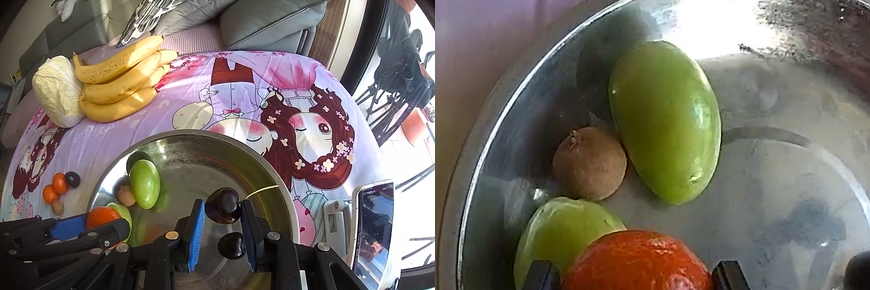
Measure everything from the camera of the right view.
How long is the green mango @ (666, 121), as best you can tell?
2.2 inches
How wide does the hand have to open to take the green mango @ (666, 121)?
1.4 inches
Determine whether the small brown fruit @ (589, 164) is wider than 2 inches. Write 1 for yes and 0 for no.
0
